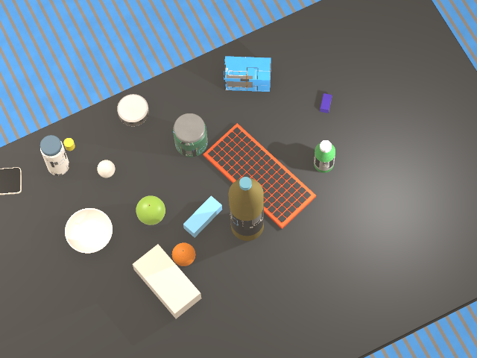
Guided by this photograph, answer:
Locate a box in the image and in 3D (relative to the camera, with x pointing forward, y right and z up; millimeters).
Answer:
(247,74), at (3724, 23, 285)

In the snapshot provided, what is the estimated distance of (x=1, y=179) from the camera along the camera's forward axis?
3.70m

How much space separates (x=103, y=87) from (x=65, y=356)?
50.33 inches

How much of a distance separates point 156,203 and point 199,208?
115 millimetres

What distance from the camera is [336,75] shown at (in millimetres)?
3800

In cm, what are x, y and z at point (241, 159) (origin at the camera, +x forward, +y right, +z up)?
(369.4, 0.7, 5.1)

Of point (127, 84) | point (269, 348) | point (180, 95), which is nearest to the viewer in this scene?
point (269, 348)

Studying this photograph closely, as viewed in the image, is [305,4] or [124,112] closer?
[124,112]

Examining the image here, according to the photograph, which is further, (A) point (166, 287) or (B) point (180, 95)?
(B) point (180, 95)

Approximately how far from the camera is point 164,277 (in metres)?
3.54

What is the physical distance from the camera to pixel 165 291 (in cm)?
352.7

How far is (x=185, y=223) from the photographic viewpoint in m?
3.61

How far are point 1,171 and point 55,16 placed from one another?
108.6 centimetres

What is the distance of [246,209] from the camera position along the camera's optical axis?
3.41 metres

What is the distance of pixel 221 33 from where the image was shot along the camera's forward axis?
4614mm

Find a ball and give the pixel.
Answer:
(106, 168)

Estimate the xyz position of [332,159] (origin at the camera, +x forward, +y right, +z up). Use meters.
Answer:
(3.621, 0.248, 0.052)

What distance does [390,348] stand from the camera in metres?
4.20

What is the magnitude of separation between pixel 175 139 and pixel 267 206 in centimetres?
30.3
